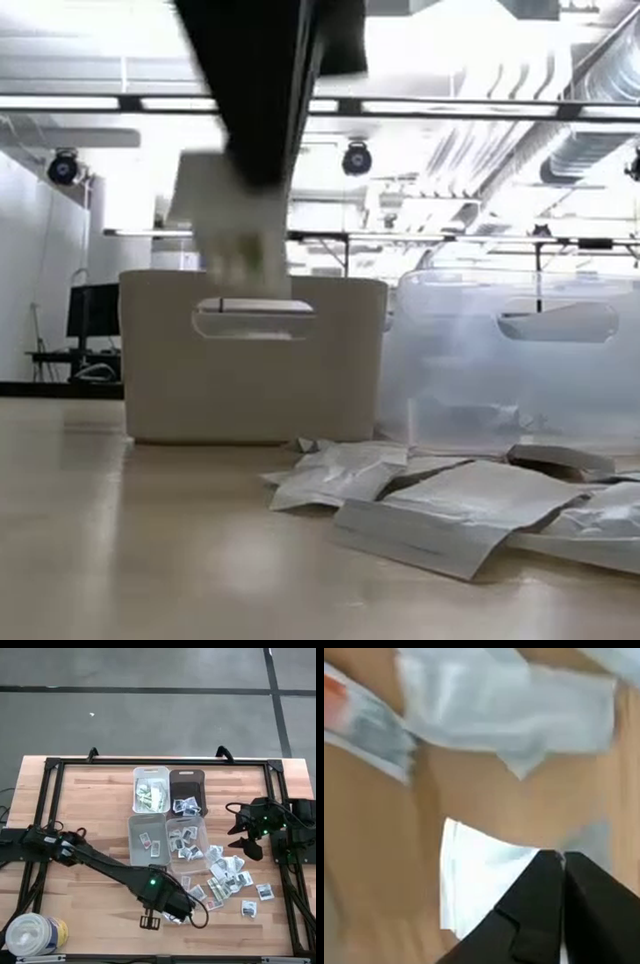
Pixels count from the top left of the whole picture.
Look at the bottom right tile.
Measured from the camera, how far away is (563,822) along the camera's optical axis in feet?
0.64

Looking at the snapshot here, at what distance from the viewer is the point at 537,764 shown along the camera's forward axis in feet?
0.62

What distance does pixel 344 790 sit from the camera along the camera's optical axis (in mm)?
203

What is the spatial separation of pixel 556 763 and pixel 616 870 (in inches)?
2.15

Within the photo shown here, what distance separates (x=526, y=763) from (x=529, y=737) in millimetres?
12

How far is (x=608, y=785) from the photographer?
0.19 meters

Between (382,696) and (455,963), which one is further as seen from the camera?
(382,696)

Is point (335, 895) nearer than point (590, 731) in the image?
No

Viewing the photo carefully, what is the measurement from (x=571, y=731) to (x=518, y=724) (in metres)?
0.02

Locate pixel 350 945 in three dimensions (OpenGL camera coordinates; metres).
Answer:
(-0.062, -0.066, -0.230)

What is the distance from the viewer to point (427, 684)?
0.18 meters

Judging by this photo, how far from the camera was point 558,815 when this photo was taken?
0.638 feet

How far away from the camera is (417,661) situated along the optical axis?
0.18m

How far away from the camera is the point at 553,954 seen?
62 millimetres

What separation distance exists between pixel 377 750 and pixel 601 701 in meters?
0.09

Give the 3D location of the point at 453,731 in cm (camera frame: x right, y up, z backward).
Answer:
(-1.0, 2.9, -18.2)

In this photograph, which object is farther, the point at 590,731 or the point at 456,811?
the point at 456,811
